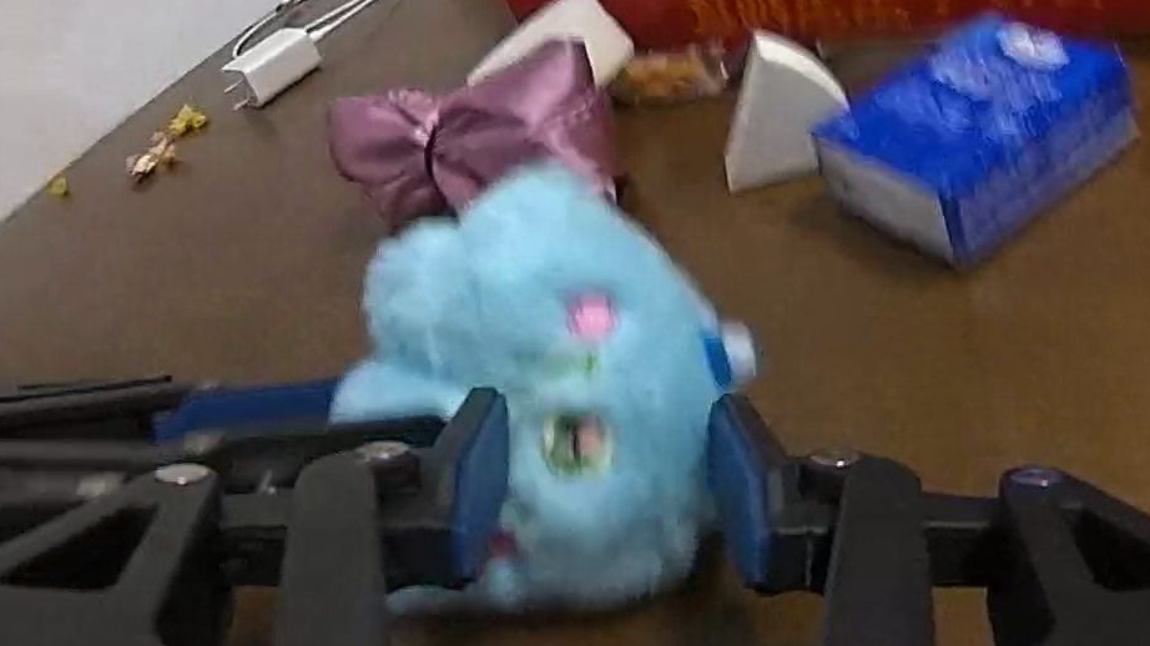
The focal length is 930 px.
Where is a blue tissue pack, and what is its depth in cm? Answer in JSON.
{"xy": [977, 132], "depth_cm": 21.1}
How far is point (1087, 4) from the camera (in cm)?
25.9
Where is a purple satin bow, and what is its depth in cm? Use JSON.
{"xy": [468, 132], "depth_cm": 29.1}
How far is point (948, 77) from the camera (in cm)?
23.4
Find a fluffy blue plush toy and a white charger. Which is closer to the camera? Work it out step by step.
Fluffy blue plush toy: pixel (531, 308), depth ≈ 15.4 cm
White charger: pixel (275, 51), depth ≈ 55.6 cm
Compare the depths: 15.4 < 55.6
Closer to the camera: fluffy blue plush toy
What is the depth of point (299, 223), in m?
0.381
